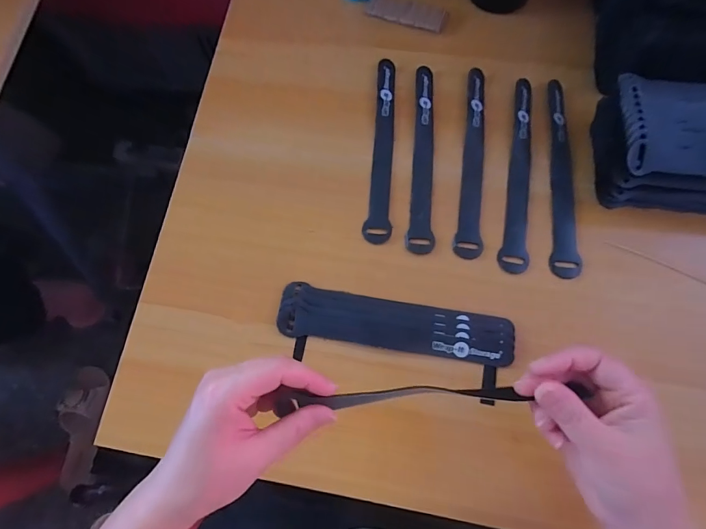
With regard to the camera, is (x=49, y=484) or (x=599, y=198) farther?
(x=49, y=484)

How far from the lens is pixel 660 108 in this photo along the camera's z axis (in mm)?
328

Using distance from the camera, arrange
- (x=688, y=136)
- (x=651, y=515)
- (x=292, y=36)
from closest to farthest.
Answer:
(x=651, y=515)
(x=688, y=136)
(x=292, y=36)

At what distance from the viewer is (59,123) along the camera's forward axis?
34.56 inches

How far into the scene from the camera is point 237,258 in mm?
400

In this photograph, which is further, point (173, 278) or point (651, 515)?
point (173, 278)

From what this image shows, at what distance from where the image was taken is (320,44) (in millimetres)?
440

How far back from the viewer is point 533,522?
294mm

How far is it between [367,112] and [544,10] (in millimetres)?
256

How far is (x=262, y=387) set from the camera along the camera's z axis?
9.09 inches

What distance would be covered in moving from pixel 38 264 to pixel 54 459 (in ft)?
1.230

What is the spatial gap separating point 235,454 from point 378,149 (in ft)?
0.982

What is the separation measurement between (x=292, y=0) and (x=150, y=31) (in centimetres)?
70.4

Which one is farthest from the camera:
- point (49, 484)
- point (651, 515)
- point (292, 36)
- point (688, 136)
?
point (49, 484)

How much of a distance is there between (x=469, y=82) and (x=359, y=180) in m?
0.163

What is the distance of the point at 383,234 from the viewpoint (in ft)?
1.207

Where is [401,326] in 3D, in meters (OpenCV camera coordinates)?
(0.042, 0.054, 0.340)

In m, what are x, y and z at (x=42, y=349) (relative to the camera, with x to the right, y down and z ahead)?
(-0.578, 0.158, 0.729)

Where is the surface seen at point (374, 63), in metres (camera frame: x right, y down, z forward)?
(0.023, -0.219, 0.426)

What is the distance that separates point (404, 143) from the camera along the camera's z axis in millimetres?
396

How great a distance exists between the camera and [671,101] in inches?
13.05

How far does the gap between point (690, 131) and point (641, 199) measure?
65mm

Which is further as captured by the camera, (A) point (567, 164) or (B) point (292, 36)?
(B) point (292, 36)
